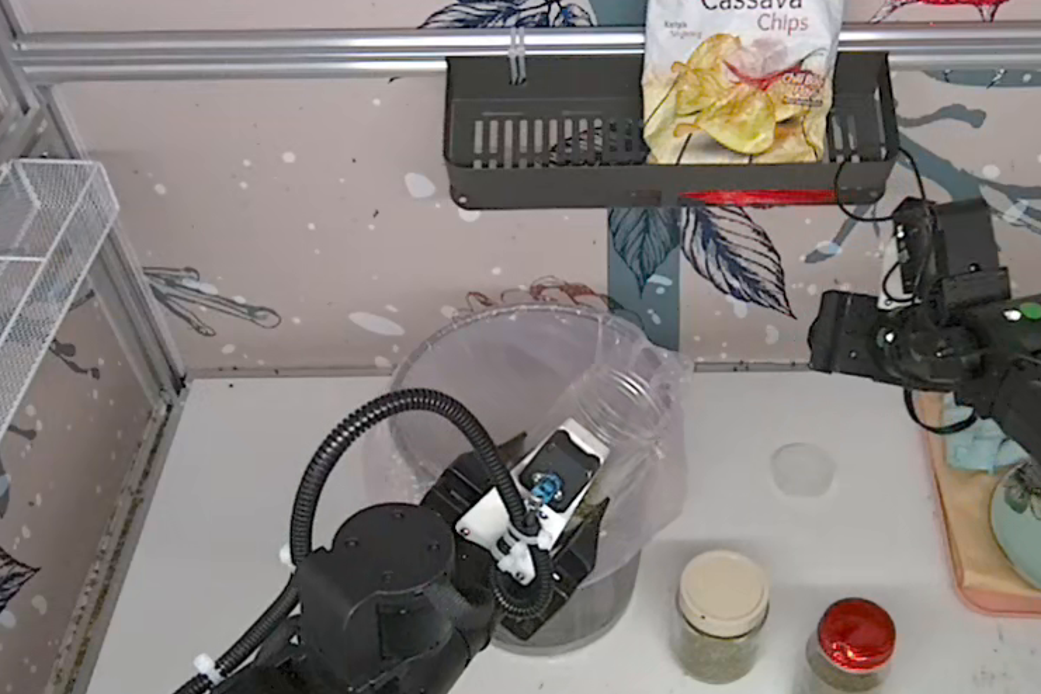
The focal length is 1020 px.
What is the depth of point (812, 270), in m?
1.201
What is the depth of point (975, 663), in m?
0.991
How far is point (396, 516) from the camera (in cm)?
49.5
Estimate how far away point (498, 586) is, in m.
0.569
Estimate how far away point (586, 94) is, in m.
0.967
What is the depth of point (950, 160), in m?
1.093
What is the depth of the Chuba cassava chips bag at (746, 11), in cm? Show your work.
Edge pixels: (648, 11), (845, 11)
Physical span: about 16.9 cm
Span in the image = 845 - 648 = 197 px
Distance = focal length * physical span / span in the image = 1020 * 16.9 / 197 = 87.5 cm
